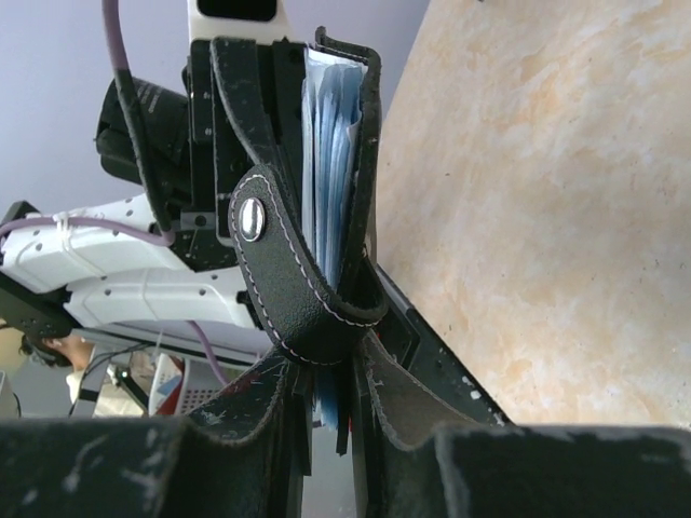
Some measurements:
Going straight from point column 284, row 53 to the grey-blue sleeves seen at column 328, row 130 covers 13.0 centimeters.
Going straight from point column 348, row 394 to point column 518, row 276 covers 25.7 centimeters.
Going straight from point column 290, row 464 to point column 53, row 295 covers 46.8 centimeters.
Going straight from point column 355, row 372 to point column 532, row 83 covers 36.8 centimeters.
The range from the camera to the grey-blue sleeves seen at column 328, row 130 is 12.0 centimeters.
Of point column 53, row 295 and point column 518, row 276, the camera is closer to point column 518, row 276.
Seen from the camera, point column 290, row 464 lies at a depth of 7.7 centimeters.
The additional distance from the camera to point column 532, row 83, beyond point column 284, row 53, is 16.1 centimeters.
